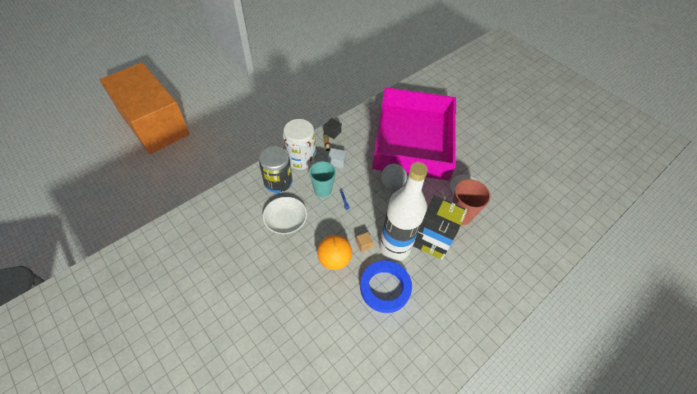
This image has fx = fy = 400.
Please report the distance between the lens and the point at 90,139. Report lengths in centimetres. 220.1 centimetres
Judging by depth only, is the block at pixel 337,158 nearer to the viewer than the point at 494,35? yes
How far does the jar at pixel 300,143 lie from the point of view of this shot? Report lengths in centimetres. 97.8 centimetres
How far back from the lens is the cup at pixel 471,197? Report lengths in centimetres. 98.5 centimetres
